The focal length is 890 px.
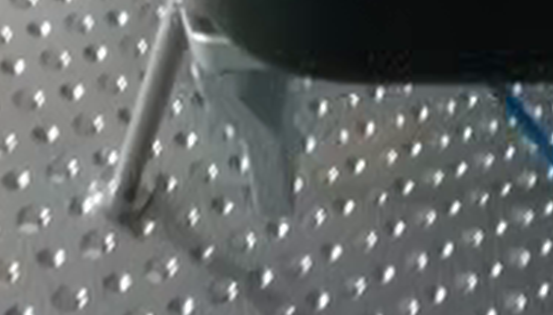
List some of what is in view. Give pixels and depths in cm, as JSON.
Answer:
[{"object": "upright post", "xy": [151, 113], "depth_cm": 25.9}]

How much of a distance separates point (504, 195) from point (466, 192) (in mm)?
18

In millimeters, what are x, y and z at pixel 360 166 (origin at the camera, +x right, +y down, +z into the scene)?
(31, 3, 332)

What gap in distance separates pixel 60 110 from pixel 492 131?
0.559 feet

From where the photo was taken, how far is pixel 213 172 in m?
0.311

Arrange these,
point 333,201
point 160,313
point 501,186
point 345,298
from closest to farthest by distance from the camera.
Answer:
1. point 160,313
2. point 345,298
3. point 333,201
4. point 501,186

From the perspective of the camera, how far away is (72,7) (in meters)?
0.333

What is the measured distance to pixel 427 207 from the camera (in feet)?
1.079

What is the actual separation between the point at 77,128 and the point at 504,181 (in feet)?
0.534

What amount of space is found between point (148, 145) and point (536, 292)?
0.154m

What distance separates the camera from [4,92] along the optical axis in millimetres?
304

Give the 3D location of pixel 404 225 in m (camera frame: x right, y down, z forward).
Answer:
(0.046, 0.025, 0.321)

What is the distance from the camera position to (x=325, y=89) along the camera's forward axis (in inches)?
13.69

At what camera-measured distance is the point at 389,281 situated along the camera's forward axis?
0.305 metres

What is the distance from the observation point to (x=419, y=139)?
34.8cm

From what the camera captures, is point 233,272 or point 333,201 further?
point 333,201

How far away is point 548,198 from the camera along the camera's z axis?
1.151ft

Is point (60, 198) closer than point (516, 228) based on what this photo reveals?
Yes
